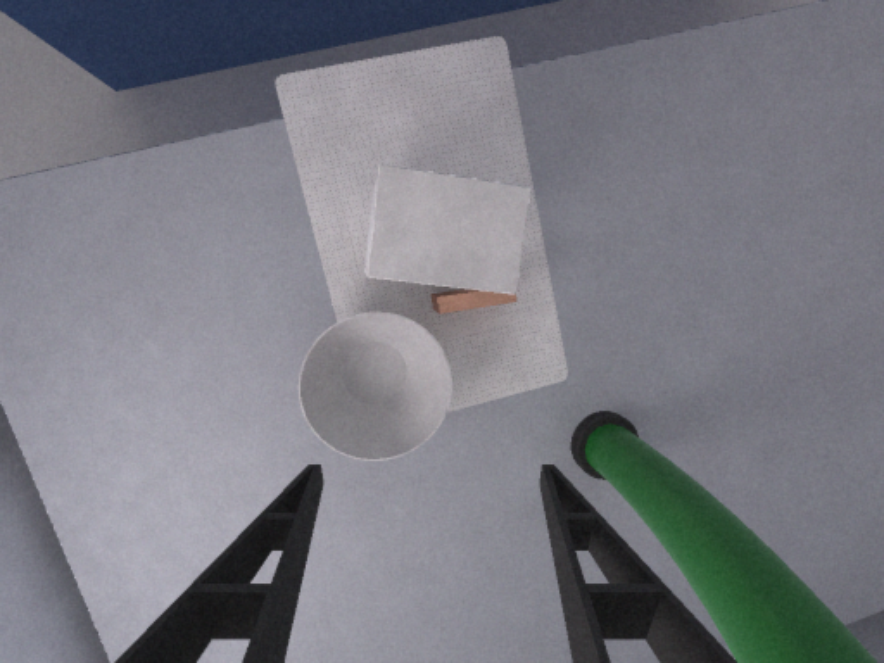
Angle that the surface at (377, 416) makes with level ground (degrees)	52
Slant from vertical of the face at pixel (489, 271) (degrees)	90
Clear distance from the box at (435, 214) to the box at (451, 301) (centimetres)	1.1
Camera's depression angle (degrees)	78
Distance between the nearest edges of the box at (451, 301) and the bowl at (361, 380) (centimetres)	2.8
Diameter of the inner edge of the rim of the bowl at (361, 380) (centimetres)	16.1
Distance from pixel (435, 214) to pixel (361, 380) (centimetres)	31.2
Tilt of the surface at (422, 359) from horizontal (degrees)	56
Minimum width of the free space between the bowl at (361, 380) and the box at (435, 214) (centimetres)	4.0
